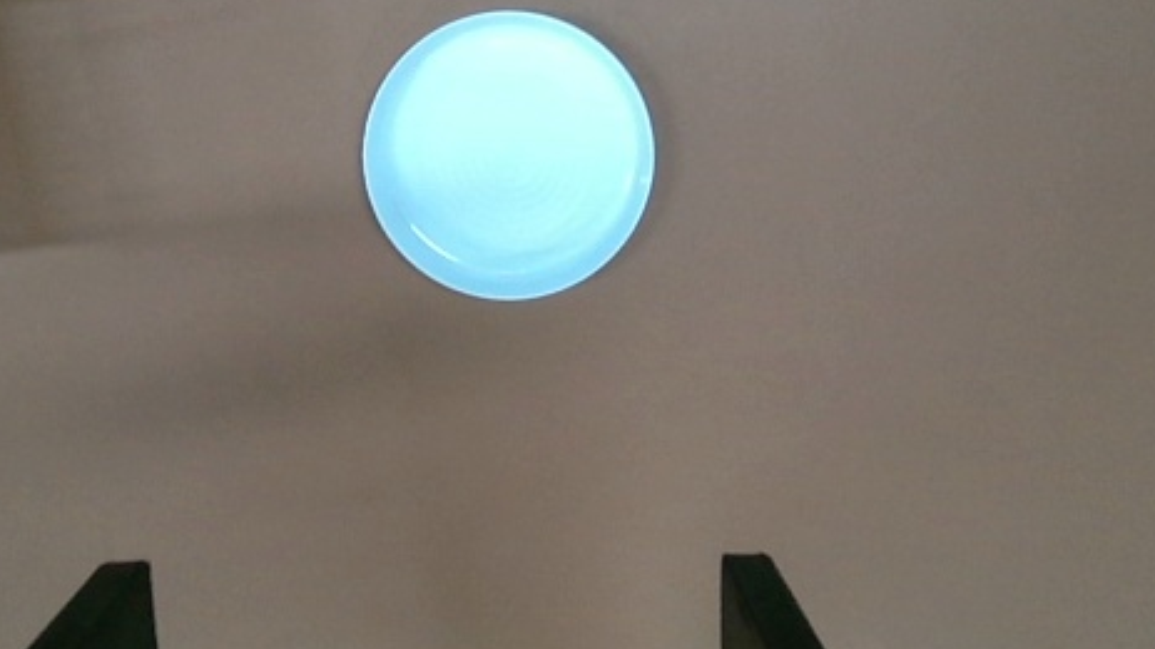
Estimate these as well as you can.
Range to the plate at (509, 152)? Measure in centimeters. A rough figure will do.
62 centimeters.
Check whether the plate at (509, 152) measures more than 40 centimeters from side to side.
Nope.
